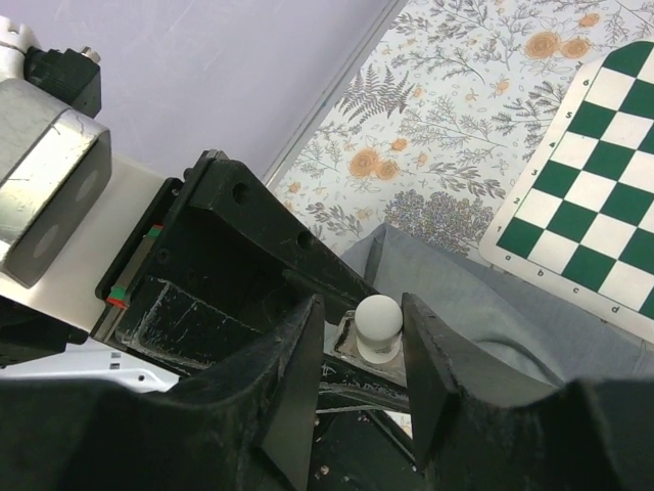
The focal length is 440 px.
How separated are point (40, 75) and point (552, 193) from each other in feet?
1.499

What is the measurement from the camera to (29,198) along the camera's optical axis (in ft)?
0.341

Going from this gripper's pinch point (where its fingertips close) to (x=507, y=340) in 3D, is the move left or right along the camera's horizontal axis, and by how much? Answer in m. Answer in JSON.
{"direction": "right", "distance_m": 0.147}

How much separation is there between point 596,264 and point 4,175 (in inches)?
17.68

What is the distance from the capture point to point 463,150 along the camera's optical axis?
0.529m

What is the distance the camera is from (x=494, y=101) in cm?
52.8

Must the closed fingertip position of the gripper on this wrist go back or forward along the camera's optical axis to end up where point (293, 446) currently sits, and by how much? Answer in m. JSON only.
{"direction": "back", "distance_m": 0.064}

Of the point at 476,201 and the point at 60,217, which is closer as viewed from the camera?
the point at 60,217

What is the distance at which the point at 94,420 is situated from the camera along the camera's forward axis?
0.033 metres

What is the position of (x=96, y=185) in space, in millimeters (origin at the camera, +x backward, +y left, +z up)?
(-137, 68, 18)

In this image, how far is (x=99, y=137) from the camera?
0.114 meters

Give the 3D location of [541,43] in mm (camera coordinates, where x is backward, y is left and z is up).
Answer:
(-519, -262, 247)

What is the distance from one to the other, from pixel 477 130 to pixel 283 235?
43.1cm

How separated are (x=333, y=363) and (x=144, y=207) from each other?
8.8 cm

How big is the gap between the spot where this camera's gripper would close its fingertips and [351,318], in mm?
34

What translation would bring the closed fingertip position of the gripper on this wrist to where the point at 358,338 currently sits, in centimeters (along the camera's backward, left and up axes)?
(-1.0, 0.0, -1.3)

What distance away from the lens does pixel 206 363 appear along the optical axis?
0.150 metres

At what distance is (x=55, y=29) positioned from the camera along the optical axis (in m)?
0.520

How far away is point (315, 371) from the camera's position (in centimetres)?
11.7

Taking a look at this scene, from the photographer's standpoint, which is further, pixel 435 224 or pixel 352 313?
pixel 435 224

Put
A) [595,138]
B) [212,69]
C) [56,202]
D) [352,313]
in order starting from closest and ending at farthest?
[56,202]
[352,313]
[595,138]
[212,69]

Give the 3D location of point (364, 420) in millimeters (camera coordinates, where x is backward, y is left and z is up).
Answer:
(-484, -42, -194)

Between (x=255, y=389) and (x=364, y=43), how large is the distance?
718mm

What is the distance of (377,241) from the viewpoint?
1.539 feet

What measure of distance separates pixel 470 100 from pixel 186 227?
487 millimetres

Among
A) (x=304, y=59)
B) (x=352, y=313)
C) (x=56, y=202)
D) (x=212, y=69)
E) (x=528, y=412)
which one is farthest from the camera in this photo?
(x=304, y=59)

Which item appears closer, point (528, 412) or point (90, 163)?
point (528, 412)
